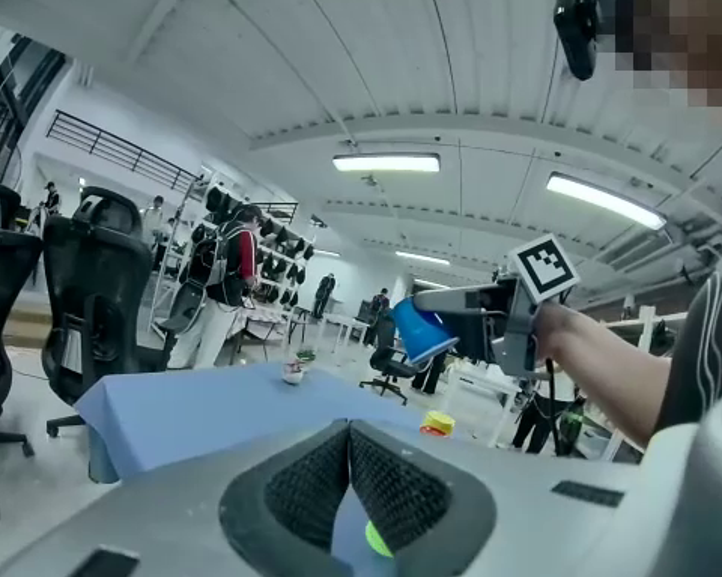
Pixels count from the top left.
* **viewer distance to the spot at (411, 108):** 182.8 cm
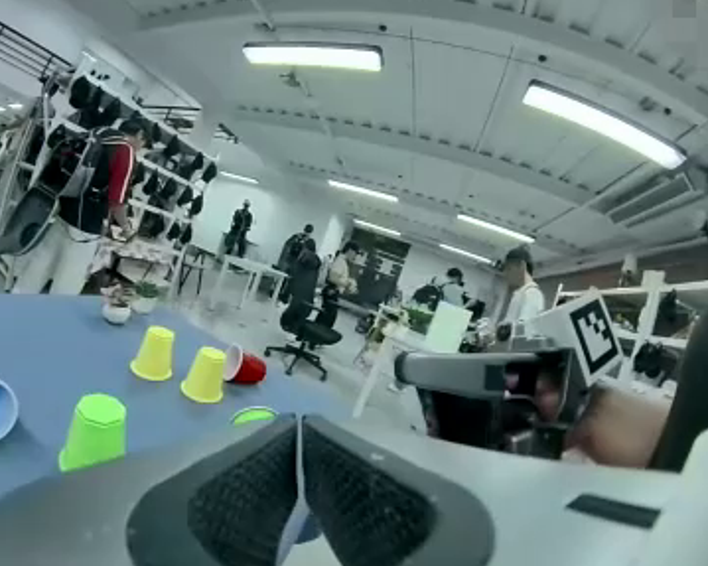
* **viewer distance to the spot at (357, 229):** 521.9 cm
